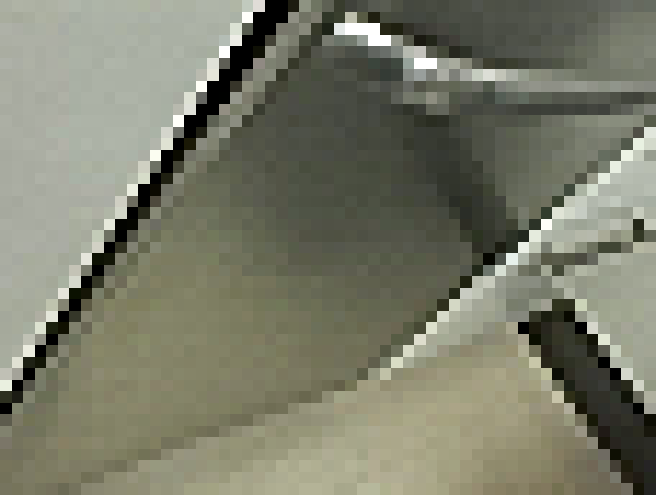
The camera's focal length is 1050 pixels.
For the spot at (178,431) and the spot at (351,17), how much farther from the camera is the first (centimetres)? 58.2cm
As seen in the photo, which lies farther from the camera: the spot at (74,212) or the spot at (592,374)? The spot at (592,374)
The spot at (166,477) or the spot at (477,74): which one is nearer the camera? The spot at (477,74)
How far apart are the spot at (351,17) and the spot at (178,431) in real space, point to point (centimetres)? 67.6cm
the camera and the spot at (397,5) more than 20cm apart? Yep
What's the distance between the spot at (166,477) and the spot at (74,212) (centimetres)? 73.5cm
